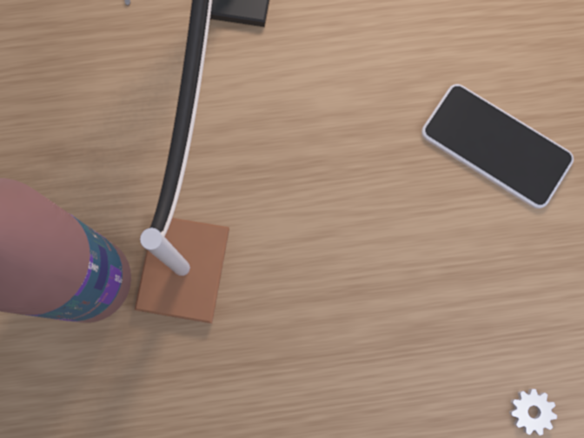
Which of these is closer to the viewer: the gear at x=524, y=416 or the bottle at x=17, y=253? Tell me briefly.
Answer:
Should be the bottle.
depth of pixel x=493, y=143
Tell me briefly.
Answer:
Maybe 67.6 centimeters.
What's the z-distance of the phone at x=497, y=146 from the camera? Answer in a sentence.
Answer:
That's 67.6 centimeters.
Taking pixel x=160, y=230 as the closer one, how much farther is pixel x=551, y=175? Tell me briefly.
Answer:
About 20.0 centimeters further away.
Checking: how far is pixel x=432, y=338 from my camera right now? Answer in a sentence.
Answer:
It's roughly 64.2 centimeters from the lens.
